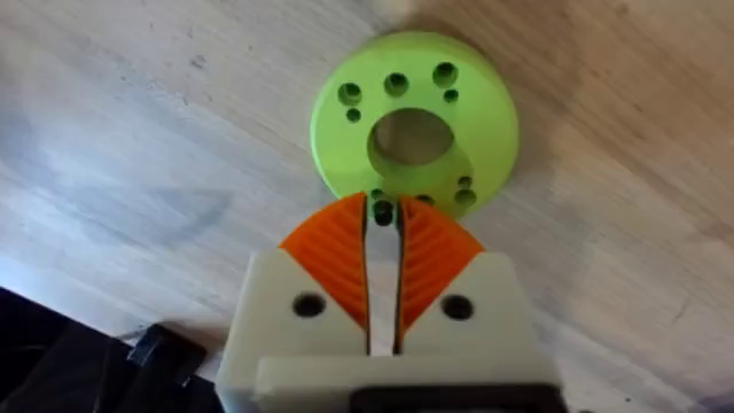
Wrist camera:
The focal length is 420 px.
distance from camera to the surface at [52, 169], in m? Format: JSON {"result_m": 0.235}
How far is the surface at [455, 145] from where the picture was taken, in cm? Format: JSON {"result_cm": 19.6}
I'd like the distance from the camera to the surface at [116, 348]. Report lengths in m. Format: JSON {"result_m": 0.328}
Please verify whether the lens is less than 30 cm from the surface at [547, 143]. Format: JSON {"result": true}
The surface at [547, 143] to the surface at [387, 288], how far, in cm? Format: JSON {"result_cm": 12.7}
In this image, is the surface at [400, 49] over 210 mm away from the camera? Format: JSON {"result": false}
